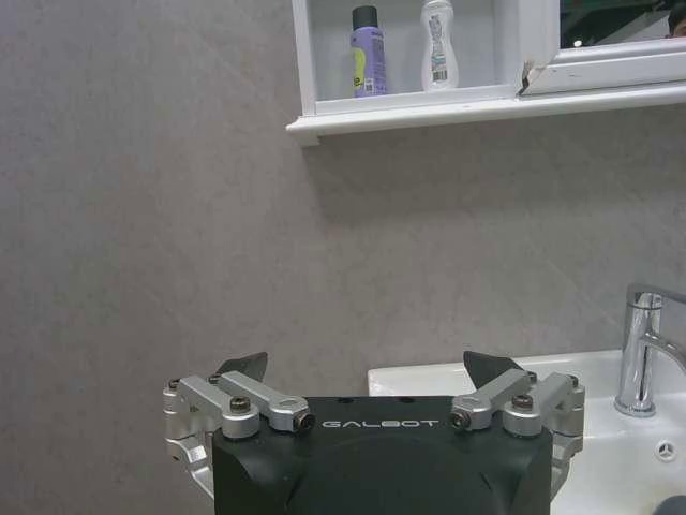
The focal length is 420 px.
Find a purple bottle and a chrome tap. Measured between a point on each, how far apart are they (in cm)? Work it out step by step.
Purple bottle: pixel (368, 38), depth ≈ 54.9 cm
Chrome tap: pixel (644, 340), depth ≈ 58.4 cm
Difference across the image ≈ 56.1 cm
Depth difference = 58.4 − 54.9 = 3.5 cm
Total distance = √(difference across the image² + depth difference²) = √(56.1² + 3.5²) = 56.2 cm
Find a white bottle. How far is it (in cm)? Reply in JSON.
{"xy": [440, 67], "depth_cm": 55.0}
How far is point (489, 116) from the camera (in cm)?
52.0
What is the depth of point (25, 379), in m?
0.73
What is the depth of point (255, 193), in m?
0.66
